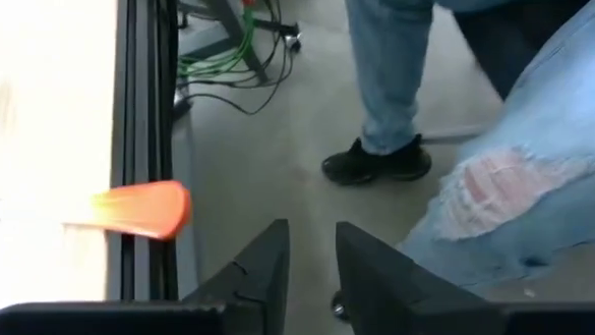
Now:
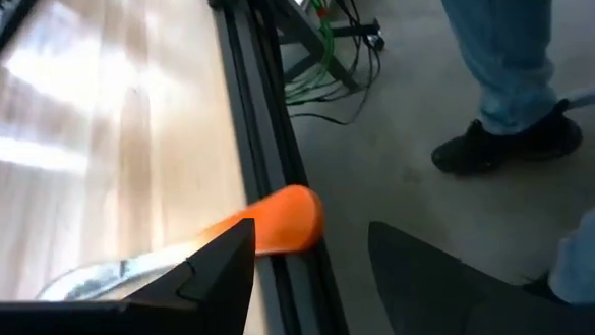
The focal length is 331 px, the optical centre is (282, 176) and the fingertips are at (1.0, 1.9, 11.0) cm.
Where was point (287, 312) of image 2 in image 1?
[126, 278]
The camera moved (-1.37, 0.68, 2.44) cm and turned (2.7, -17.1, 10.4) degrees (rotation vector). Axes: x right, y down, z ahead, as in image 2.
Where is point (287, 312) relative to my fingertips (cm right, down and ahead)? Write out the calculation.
In image 1: (126, 278)
Lens distortion: small
Corrected for the turn = (126, 278) rotated by (-2.7, 17.1, -10.4) degrees = (253, 303)
Shift in x = 253 - 287 = -34 px
Pixels from centre = 253 - 282 = -29 px
Depth = (focal length · move right - pixels from centre · move ahead) / shift = (331 · (-1.37) - (-29) · 2.44) / (-34) = (-453.47 - (-70.76)) / (-34) = -382.71 / (-34) = 11.3 cm
Right of the camera = (x - centre x) · depth / focal length = (287 - 282) · 11.3 / 331 = 0.2 cm
Down from the camera = (y - centre y) · depth / focal length = (312 - 176) · 11.3 / 331 = 4.6 cm
From the fingertips = (right, down, depth) - fingertips = (0.2, 4.6, 11.3) - (1.0, 1.9, 11.0) = (-0.8, 2.7, 0.3) cm
If I closed now, would that point be between the fingertips? no
